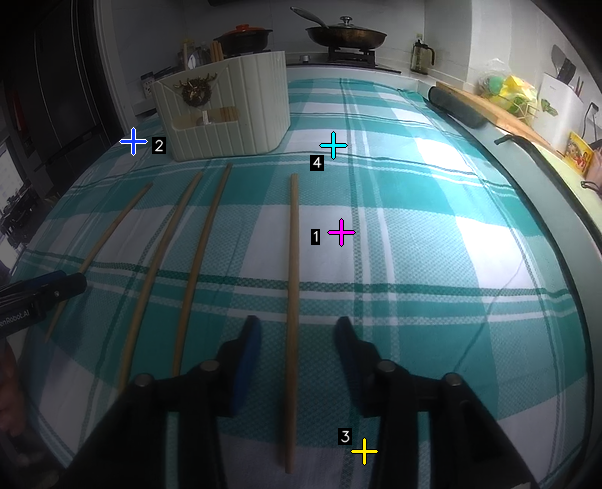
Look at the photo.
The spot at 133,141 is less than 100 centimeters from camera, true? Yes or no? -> Yes.
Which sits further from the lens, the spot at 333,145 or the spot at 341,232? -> The spot at 333,145.
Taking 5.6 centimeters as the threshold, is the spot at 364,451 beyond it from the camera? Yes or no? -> Yes.
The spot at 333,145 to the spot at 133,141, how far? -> Roughly 47.9 centimeters.
